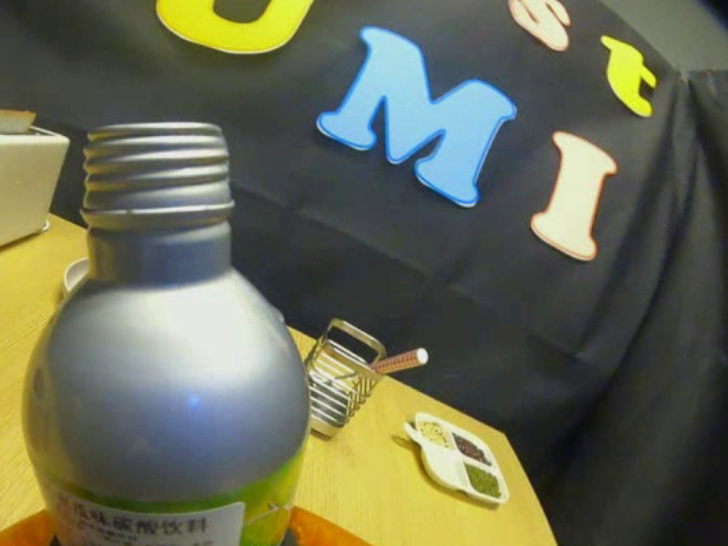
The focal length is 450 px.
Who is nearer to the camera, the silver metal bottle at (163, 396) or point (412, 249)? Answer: the silver metal bottle at (163, 396)
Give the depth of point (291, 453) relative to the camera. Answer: approx. 3.3 inches
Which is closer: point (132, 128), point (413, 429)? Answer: point (132, 128)
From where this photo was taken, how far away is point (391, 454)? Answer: approx. 18.2 inches
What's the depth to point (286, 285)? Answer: approx. 29.8 inches
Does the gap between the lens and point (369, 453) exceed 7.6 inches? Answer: yes
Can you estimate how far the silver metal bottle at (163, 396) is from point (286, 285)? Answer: approx. 27.6 inches
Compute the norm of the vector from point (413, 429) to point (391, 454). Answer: approx. 2.4 inches
